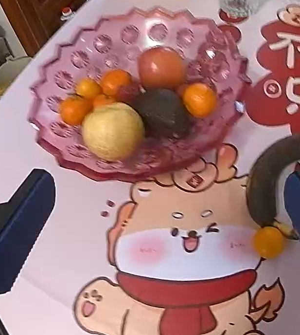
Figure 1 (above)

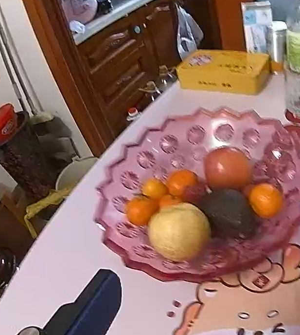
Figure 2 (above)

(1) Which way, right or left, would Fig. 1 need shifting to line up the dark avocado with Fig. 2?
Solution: Right.
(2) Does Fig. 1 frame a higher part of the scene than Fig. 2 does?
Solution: No.
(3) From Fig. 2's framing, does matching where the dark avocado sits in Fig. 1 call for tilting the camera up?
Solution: No.
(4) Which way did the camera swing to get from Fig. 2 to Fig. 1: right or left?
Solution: Right.
